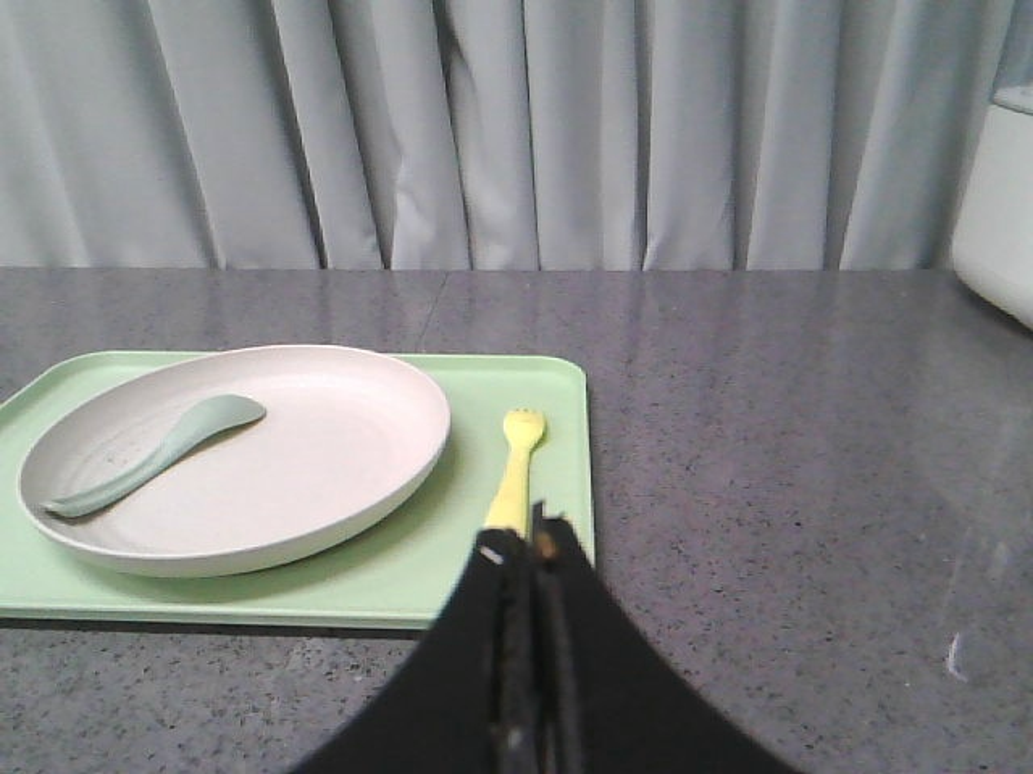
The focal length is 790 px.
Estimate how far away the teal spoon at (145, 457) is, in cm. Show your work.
Real span ≈ 13.4 cm
Endpoints: (51, 512), (250, 398)
Span in the image = √((250 − 51)² + (512 − 398)²) = 229 px
Depth = focal length × real span / span in the image = 790 × 13.4 / 229 = 46.2 cm
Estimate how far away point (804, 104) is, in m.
0.706
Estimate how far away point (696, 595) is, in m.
0.367
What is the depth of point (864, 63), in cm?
69.7
